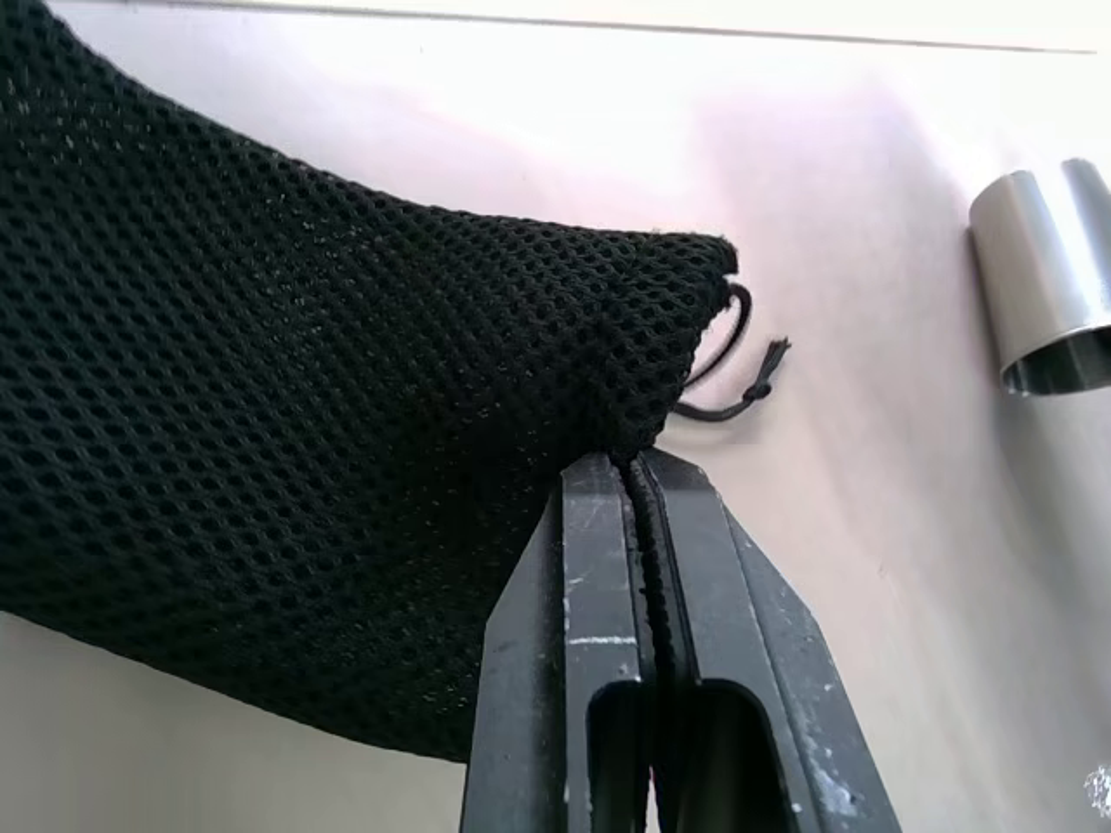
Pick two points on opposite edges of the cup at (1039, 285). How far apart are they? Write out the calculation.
True size ≈ 8.8 cm
Edges: (1039, 179), (1039, 394)
Size in the image = 394 - 179 = 215 px
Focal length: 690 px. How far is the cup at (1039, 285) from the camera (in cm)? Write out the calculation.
Depth = focal length · true size / size in the image = 690 · 8.8 / 215 = 28.2 cm
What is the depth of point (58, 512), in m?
0.08
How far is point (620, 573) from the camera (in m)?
0.07
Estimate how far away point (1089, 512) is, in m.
0.27
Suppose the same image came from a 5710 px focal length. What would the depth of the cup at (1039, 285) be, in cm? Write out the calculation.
Depth = focal length · true size / size in the image = 5710 · 8.8 / 215 = 233.7 cm
